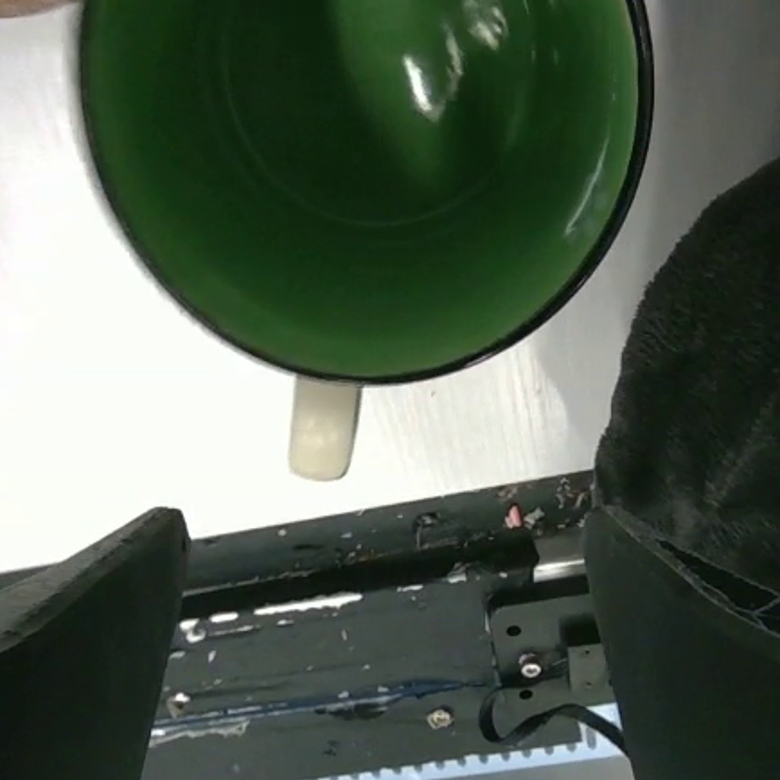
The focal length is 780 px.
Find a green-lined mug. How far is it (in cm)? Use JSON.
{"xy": [371, 153], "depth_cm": 23.7}
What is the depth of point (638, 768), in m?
0.116
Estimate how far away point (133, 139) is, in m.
0.148
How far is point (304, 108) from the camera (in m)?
0.230
